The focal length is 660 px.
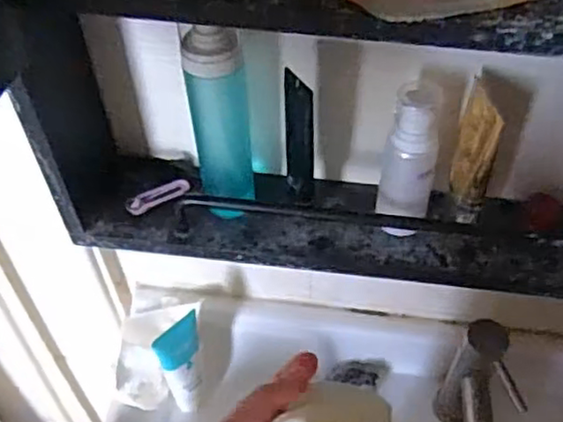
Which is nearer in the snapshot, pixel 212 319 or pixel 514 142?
pixel 514 142

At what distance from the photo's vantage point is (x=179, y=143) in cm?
63.0

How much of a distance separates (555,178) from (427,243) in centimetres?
13.1

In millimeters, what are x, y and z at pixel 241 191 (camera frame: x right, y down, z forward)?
(-34, -15, 592)

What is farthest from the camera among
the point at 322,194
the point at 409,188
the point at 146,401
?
the point at 146,401

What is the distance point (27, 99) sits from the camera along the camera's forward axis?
49.3 cm

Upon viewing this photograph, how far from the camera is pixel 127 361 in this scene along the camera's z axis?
2.424 feet

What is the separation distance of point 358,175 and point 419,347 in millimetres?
285

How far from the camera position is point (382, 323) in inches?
31.47

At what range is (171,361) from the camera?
2.306 ft

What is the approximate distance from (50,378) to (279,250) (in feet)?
2.108

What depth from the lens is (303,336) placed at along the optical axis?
80.5 cm

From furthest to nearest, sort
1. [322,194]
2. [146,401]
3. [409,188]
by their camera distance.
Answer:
1. [146,401]
2. [322,194]
3. [409,188]

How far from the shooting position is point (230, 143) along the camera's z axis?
1.828 ft

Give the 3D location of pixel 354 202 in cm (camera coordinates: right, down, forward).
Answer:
(6.9, -0.7, 60.9)

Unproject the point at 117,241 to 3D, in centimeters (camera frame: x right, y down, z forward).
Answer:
(-14.2, 2.9, 59.1)

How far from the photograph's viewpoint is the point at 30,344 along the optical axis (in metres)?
1.016

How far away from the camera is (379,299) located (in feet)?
2.606

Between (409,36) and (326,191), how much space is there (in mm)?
240

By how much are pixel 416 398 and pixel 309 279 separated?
204 mm

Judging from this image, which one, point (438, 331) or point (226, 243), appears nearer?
point (226, 243)

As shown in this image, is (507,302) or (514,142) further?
(507,302)

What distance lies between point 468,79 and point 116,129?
12.41 inches
